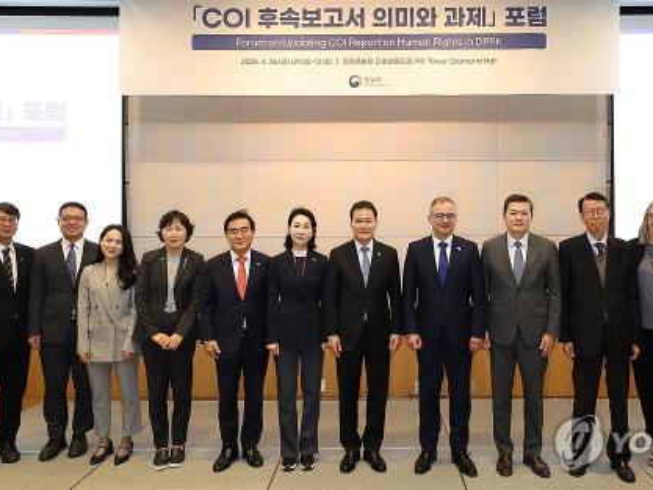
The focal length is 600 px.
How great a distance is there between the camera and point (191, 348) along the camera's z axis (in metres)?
3.82

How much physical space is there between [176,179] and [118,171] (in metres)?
0.49

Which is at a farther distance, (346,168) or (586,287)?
(346,168)

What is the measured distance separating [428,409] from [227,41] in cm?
341

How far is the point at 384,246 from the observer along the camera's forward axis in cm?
367

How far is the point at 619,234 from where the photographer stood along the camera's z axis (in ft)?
17.1

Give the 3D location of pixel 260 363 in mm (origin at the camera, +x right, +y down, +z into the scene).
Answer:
(-396, 725, 3723)

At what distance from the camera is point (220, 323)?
3.70 meters

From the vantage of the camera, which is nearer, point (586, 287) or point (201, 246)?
point (586, 287)

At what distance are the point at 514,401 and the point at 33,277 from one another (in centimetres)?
391

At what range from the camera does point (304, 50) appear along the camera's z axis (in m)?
5.07

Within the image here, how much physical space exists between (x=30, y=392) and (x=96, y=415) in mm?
2082

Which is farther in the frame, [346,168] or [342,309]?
[346,168]

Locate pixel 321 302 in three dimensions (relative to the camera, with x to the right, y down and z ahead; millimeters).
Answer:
(-25, 352, 3681)

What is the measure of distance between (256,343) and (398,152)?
2.59 meters

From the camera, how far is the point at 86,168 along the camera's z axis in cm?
556

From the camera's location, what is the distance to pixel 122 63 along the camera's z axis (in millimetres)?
5169

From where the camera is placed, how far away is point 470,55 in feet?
16.1

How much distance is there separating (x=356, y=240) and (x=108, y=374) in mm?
1823

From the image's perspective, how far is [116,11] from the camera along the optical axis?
5.58m

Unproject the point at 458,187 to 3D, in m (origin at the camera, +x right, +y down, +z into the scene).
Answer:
(1.21, -0.53, 5.49)
